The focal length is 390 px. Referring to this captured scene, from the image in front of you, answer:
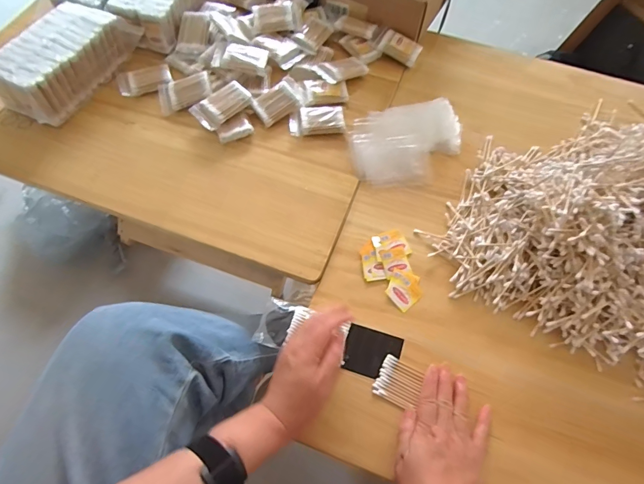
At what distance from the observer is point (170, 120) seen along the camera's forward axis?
663mm

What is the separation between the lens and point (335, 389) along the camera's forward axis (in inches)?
18.74

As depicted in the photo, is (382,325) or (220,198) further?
(220,198)

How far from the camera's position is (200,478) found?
33.0cm

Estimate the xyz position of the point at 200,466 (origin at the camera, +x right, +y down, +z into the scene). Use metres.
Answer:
(-0.106, 0.196, 0.337)

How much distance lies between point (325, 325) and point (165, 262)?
80.0 cm

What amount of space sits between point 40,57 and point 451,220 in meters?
0.715

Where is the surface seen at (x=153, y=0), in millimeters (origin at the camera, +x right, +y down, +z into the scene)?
(-310, -443, 707)

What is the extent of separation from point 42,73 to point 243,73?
1.050 feet

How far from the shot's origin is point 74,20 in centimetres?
68.3

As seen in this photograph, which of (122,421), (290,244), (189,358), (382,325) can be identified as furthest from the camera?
(290,244)

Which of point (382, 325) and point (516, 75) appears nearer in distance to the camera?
point (382, 325)

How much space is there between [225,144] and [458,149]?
0.388 metres

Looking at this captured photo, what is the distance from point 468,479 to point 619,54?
54.15 inches

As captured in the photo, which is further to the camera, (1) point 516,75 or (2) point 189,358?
(1) point 516,75

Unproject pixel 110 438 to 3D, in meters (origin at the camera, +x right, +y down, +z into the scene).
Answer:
(-0.195, 0.181, 0.355)

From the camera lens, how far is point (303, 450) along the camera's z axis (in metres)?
0.955

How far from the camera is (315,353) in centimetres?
41.1

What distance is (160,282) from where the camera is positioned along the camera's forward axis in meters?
1.088

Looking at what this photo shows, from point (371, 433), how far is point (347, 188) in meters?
0.349

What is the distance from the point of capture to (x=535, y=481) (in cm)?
44.9

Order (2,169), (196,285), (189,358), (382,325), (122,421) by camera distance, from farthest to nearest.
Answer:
(196,285), (2,169), (382,325), (189,358), (122,421)

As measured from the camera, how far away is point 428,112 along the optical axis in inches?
25.29
